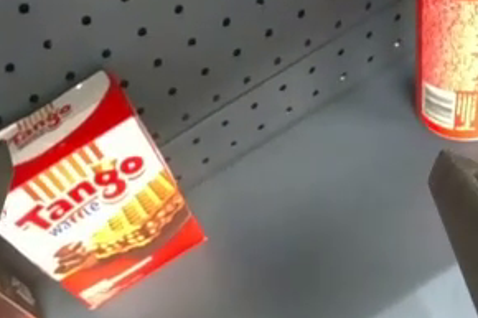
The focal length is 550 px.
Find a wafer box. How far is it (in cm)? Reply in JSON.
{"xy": [96, 198], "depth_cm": 31.9}
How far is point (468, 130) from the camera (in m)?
0.356
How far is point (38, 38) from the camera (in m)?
0.296
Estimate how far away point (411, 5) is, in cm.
39.4
